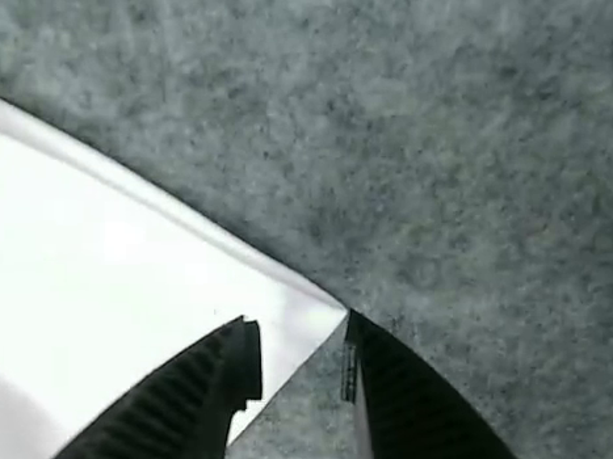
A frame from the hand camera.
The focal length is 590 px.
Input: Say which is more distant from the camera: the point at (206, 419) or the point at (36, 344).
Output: the point at (36, 344)
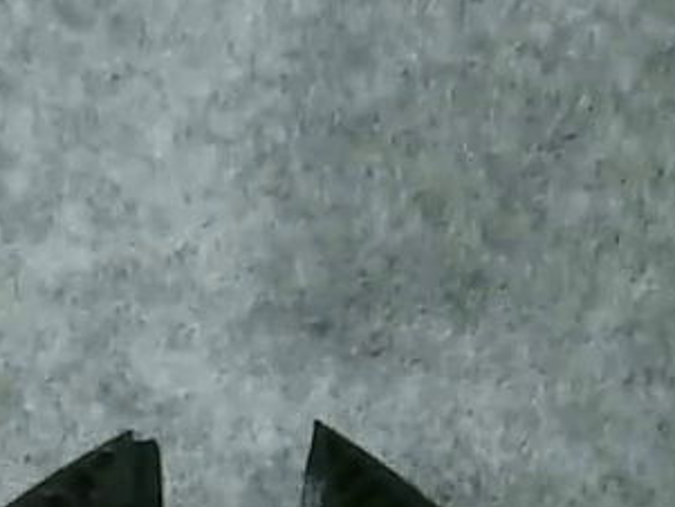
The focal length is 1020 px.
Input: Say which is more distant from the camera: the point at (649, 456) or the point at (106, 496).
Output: the point at (649, 456)
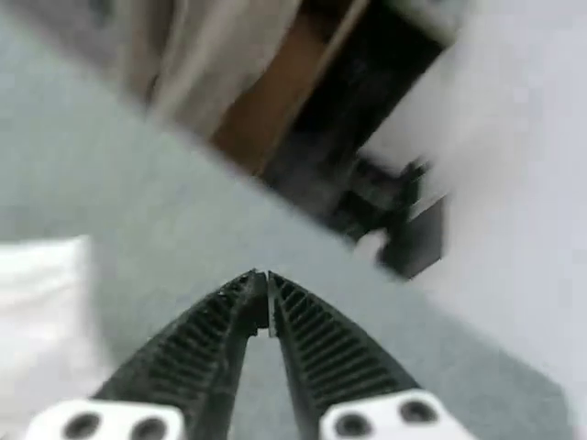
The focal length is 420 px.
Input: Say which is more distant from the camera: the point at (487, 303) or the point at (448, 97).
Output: the point at (448, 97)
